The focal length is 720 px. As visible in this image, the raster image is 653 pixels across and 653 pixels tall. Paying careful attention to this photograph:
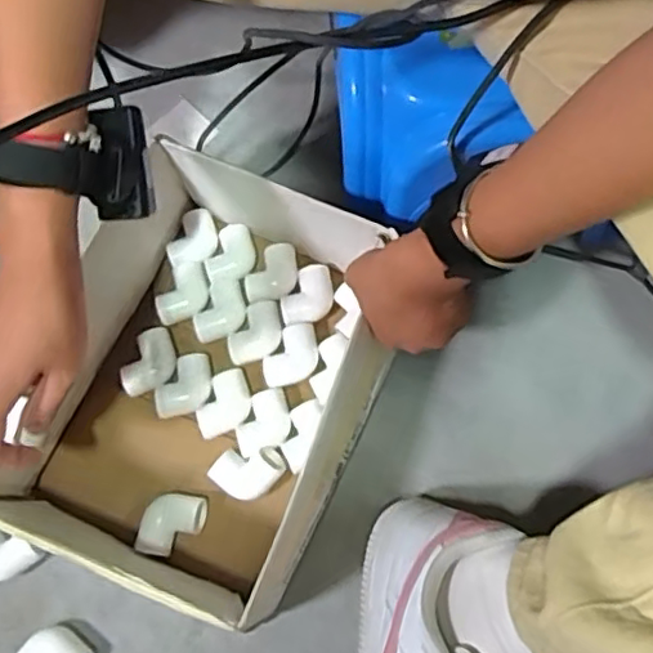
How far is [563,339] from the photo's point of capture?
0.61 m

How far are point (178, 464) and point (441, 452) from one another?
0.21 meters

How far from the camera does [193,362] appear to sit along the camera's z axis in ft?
1.97

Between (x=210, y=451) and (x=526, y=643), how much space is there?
11.43 inches

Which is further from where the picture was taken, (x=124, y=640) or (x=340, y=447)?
(x=124, y=640)

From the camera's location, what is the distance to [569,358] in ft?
1.98

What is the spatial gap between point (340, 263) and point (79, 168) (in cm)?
25.2

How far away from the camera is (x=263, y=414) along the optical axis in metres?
0.58

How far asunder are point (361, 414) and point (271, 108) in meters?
0.33

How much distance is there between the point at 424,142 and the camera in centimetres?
49.3

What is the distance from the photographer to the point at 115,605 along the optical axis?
22.59 inches

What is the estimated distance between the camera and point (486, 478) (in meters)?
0.58

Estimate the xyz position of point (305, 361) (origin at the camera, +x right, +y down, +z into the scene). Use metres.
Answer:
(-0.016, 0.027, 0.592)

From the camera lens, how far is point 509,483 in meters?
0.58

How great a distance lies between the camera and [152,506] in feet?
1.85

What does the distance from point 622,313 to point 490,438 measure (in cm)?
15.8

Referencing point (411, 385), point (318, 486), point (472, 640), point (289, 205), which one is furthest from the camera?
point (411, 385)

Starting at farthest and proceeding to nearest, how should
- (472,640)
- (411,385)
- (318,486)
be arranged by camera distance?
(411,385) > (318,486) > (472,640)

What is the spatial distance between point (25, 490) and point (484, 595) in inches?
13.92

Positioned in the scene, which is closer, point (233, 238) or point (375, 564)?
point (375, 564)

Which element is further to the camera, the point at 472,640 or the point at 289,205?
the point at 289,205

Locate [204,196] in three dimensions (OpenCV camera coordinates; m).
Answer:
(-0.103, -0.111, 0.606)

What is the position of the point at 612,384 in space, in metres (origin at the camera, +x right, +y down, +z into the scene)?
(0.236, 0.047, 0.590)
